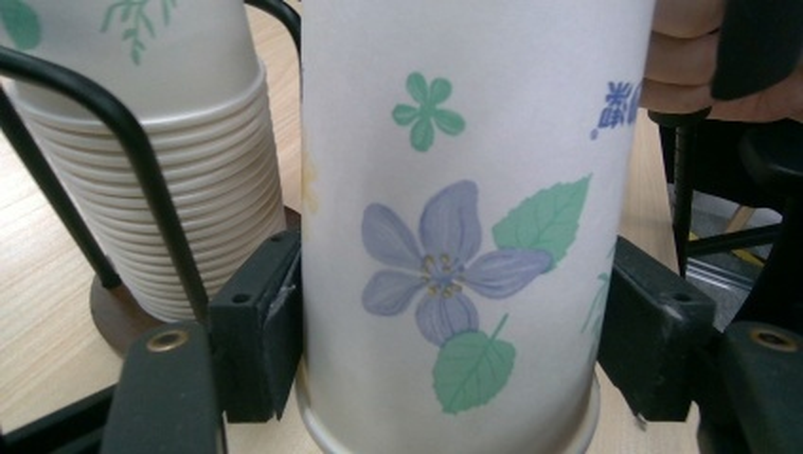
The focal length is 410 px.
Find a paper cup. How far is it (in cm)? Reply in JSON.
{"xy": [472, 95], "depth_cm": 4.4}
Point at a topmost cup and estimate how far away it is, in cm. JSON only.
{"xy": [163, 50], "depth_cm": 10.5}
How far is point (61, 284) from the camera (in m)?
0.195
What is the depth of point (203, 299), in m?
0.147
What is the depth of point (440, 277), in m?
0.051
